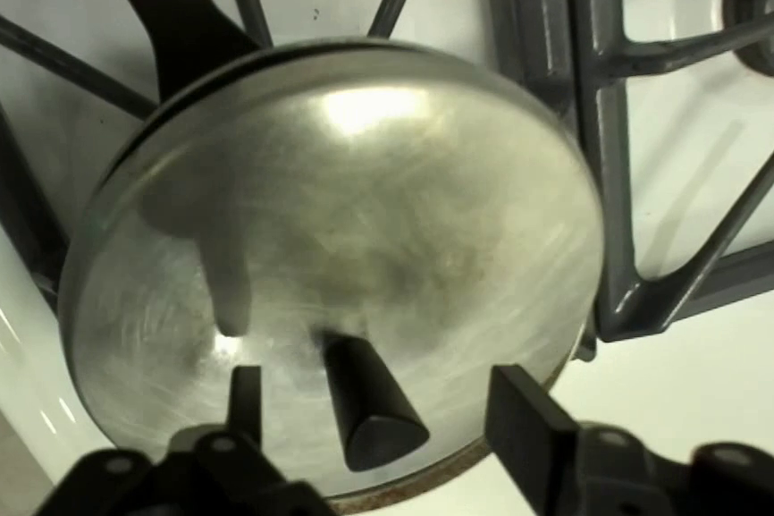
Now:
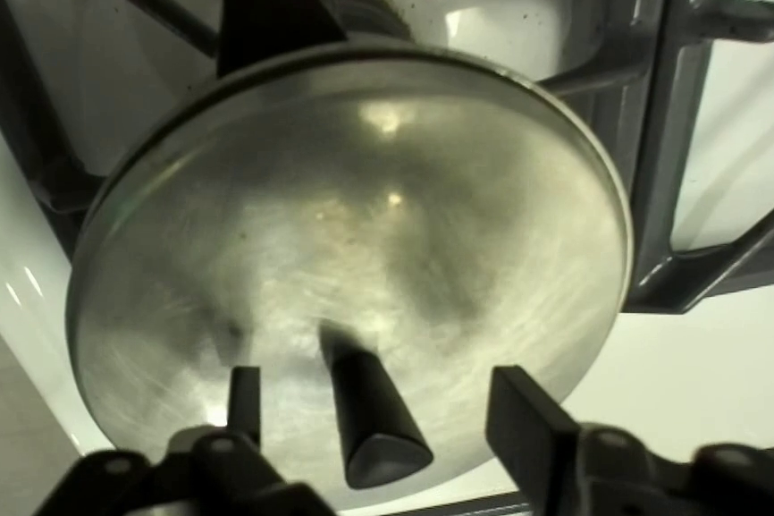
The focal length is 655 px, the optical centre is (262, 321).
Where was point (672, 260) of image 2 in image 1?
[641, 285]
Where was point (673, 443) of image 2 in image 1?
hidden
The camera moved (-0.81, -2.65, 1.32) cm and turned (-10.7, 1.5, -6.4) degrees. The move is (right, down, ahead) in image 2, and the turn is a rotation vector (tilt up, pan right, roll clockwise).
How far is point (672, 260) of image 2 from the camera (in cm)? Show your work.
Match in image 1: (641, 285)
Lens distortion: small
Corrected for the turn = (641, 285) rotated by (10.7, -1.5, 6.4) degrees = (635, 204)
Parallax in y = 204 - 260 = -56 px
Pixels from centre = 204 - 321 = -117 px
Depth = (focal length * move down - pixels from centre * move ahead) / parallax = (655 * (-2.65) - (-117) * 1.32) / (-56) = (-1735.75 - (-154.44)) / (-56) = -1581.31 / (-56) = 28.2 cm
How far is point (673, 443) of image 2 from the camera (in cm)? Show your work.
Match in image 1: hidden, so can't triangulate
Depth ≈ 39.5 cm
